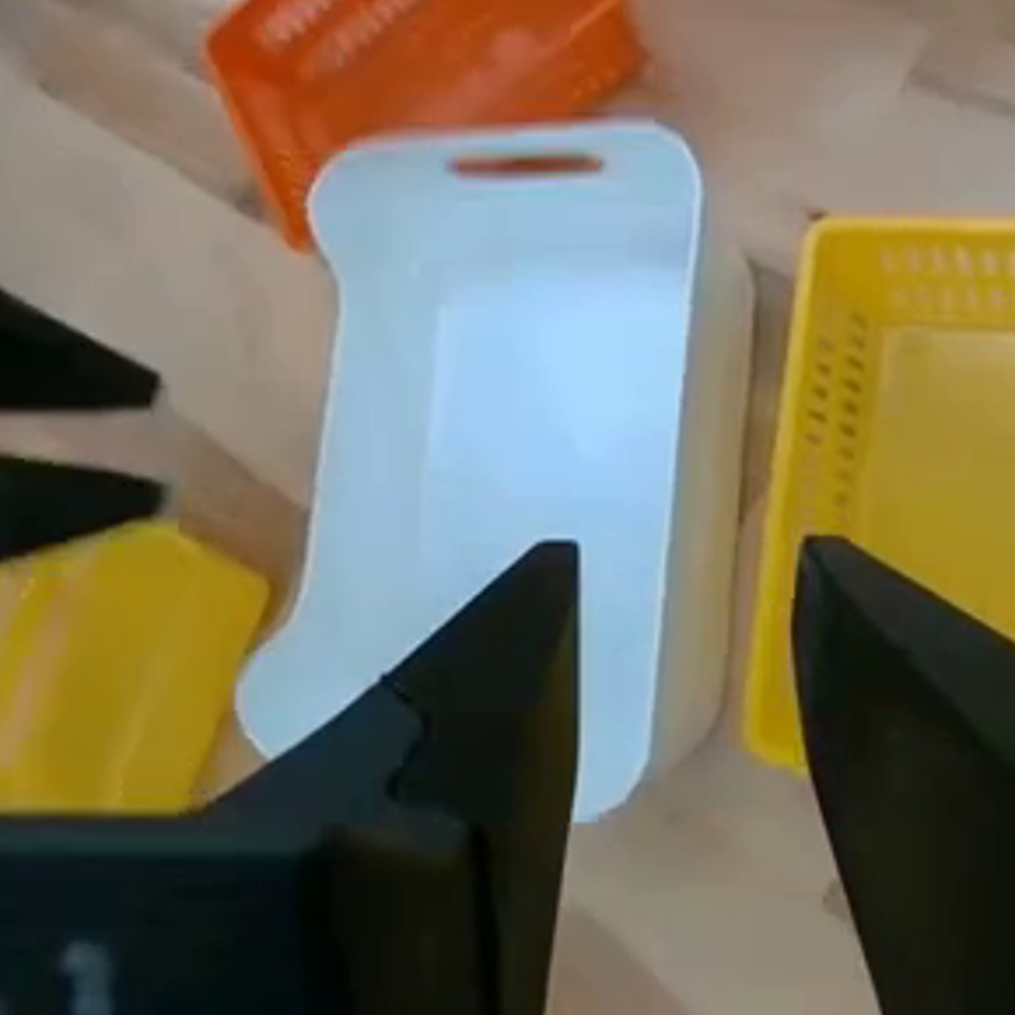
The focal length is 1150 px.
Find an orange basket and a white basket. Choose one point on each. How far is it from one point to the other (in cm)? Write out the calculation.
Orange basket: at (442, 19), depth ≈ 46.8 cm
White basket: at (544, 288), depth ≈ 43.2 cm
Offset across the image ≈ 12.2 cm
Depth offset = 46.8 - 43.2 = 3.6 cm
Straight-line distance = √(offset across the image² + depth offset²) = √(12.2² + 3.6²) = 12.7 cm
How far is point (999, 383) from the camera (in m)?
0.36
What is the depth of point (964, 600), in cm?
34.9
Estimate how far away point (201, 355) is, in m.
0.50
